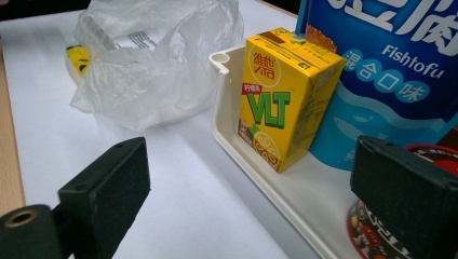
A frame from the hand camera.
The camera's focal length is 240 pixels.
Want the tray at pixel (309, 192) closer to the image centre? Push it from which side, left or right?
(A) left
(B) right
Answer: (B)
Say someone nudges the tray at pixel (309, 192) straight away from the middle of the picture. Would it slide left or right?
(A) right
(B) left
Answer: (A)
